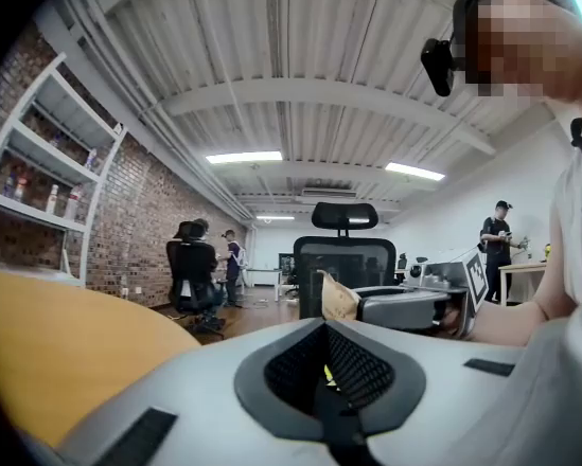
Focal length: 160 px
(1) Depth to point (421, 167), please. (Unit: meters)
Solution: 2.006 meters.
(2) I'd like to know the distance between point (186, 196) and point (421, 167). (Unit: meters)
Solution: 4.208 meters.
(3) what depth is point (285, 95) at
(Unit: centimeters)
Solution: 150.8 centimeters.
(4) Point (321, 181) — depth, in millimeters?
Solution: 3885 millimeters.
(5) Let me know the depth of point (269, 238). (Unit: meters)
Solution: 4.827 meters.
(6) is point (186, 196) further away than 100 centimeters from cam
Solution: Yes.
